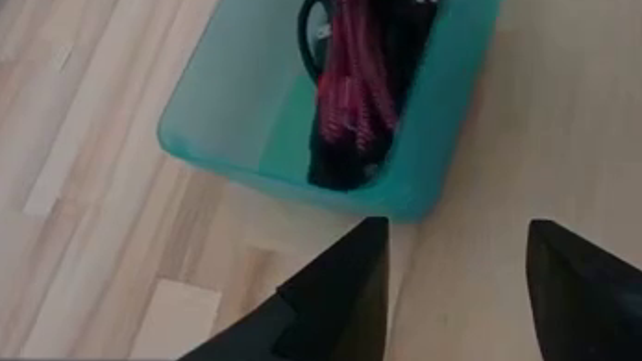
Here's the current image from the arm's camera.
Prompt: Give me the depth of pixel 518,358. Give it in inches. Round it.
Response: about 10 in

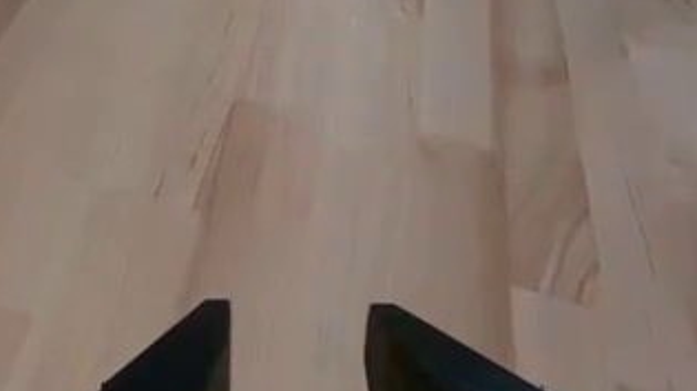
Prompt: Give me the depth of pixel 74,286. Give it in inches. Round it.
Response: about 10 in

